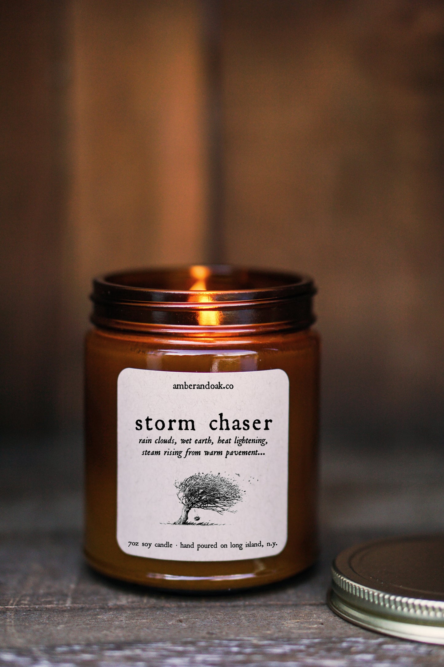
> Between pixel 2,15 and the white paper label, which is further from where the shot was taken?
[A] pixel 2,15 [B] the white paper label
A
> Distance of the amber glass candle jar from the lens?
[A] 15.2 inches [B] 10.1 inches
A
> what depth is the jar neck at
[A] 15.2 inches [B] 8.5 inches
A
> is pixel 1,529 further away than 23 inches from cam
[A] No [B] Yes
A
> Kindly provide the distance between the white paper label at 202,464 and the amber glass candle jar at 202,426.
0.5 inches
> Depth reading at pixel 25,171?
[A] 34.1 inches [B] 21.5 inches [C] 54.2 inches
B
